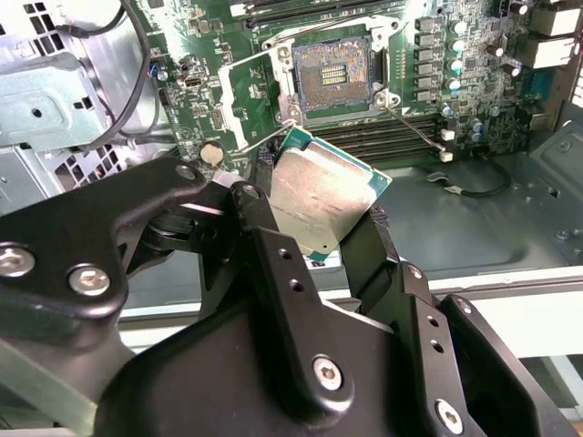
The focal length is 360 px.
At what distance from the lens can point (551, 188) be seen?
0.799 ft

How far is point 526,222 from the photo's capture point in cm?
24.8

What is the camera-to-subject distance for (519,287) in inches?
8.07

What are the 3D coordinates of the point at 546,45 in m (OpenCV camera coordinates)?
(0.173, -0.116, 0.241)

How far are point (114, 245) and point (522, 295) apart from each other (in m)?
0.221

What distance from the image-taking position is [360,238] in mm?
143

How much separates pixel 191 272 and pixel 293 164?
147 mm

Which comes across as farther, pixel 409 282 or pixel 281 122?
pixel 281 122

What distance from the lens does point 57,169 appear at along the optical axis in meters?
0.259

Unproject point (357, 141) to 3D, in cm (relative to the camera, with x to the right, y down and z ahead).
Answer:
(5.8, -6.5, 31.4)

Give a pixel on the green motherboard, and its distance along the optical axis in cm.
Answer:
(238,137), 31.7 cm

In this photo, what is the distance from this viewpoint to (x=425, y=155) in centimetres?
32.0

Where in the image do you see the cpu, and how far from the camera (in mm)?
(323, 187), 142 mm

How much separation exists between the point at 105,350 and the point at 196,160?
283 mm

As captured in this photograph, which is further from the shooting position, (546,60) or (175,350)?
(546,60)

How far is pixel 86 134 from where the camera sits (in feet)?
0.753

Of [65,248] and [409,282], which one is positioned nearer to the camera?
[65,248]

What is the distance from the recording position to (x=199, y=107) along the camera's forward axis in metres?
0.302

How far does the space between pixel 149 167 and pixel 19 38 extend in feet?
0.733
